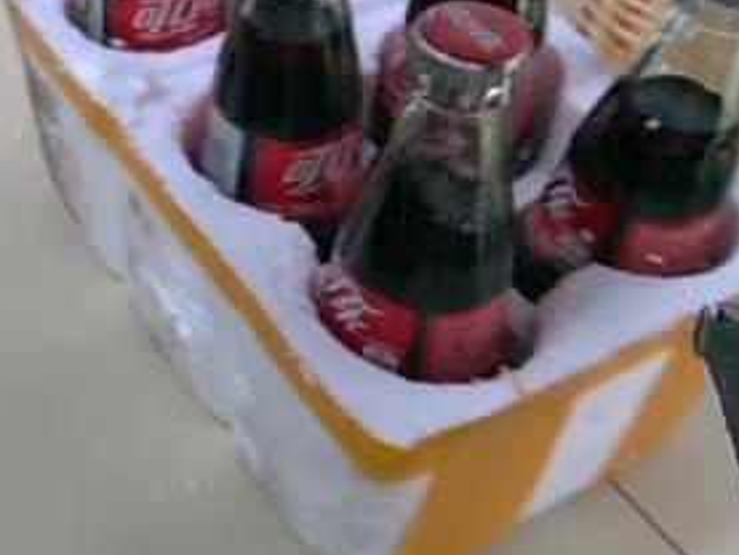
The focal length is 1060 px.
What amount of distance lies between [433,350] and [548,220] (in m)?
0.071

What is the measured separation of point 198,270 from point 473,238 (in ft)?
0.310

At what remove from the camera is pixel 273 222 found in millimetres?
317

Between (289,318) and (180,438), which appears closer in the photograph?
(289,318)

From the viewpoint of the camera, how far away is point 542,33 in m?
0.371

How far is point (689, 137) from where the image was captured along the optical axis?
0.303 m

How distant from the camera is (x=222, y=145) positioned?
1.051 feet

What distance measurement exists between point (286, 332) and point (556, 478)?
0.354 feet

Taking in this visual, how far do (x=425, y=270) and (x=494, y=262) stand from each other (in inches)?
0.71

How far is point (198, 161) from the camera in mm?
341

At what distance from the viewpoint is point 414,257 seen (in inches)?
10.67

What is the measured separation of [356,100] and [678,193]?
9.5cm

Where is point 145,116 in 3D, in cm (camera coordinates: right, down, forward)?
(-7.4, -5.4, 34.3)

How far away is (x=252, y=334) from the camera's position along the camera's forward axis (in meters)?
0.305

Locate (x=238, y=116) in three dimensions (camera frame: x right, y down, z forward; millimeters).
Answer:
(-39, -48, 312)

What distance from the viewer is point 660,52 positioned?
29.3 centimetres

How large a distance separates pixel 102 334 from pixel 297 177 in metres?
0.124

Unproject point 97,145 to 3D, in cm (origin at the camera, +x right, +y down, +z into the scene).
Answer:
(-9.5, -4.7, 36.2)

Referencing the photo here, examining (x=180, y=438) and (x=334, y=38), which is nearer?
(x=334, y=38)

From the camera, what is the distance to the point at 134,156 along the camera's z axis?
0.333m
